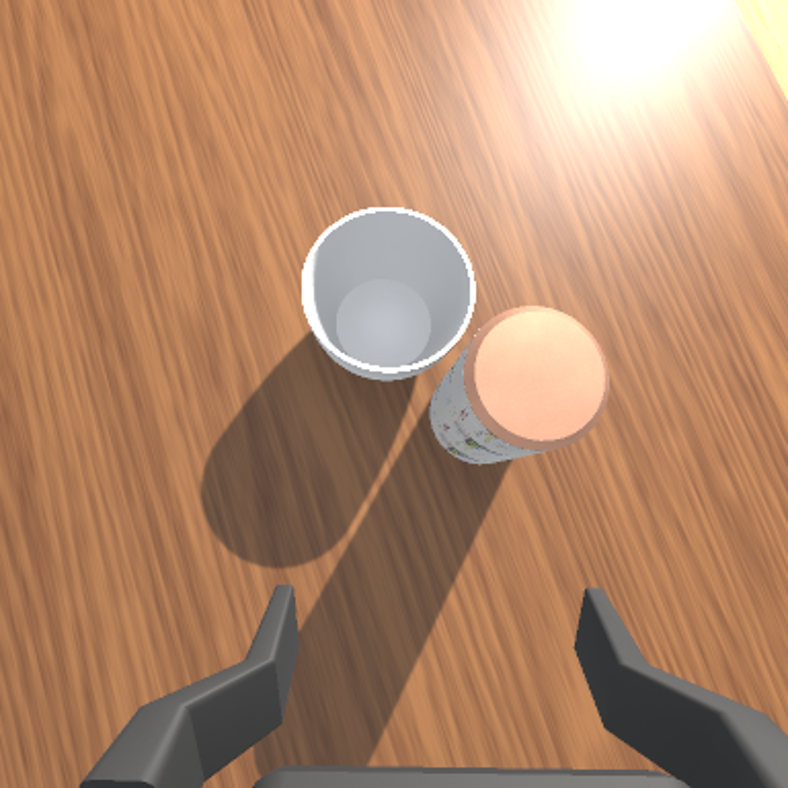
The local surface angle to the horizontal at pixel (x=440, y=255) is 84°.
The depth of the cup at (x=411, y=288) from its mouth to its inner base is 64 mm.
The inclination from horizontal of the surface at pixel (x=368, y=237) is 83°.
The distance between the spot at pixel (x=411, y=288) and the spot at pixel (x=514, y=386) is 149 mm.
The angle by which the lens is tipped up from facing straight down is 11°.
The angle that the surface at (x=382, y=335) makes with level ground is 0°.
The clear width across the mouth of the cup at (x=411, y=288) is 90 mm.
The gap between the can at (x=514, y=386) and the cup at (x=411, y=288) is 6 mm.
